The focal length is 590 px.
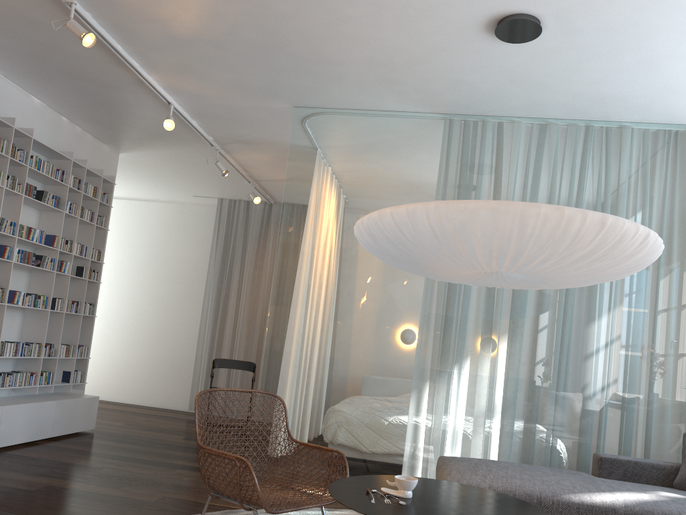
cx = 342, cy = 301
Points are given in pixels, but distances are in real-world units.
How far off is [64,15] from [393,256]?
248cm

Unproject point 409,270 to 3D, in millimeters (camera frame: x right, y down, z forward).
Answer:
(351, -166, 3119)

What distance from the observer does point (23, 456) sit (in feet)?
14.0

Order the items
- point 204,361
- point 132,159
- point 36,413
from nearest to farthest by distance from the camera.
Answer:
point 36,413
point 132,159
point 204,361

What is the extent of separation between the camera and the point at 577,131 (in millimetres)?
4128

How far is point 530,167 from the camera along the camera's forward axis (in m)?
4.15

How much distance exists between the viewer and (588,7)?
2.88 meters

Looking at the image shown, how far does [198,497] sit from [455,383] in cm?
184

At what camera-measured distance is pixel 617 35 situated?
309 cm

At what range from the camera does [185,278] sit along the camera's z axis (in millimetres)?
7959

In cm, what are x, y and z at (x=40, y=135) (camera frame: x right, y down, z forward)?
(-255, -140, 499)

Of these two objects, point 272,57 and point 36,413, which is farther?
point 36,413

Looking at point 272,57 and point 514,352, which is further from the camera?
point 514,352

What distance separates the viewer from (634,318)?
13.0 feet

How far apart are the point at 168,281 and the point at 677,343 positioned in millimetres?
6150

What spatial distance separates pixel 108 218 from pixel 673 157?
4.81m

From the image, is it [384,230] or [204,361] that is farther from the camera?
[204,361]

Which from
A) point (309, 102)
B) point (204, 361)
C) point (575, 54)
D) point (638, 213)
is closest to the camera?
point (575, 54)

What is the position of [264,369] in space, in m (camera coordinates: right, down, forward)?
(-0.57, 0.49, 4.29)

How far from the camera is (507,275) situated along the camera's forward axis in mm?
3050

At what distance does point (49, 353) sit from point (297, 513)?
283 cm

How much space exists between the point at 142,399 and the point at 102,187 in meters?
3.23

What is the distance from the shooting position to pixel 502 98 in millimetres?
3953
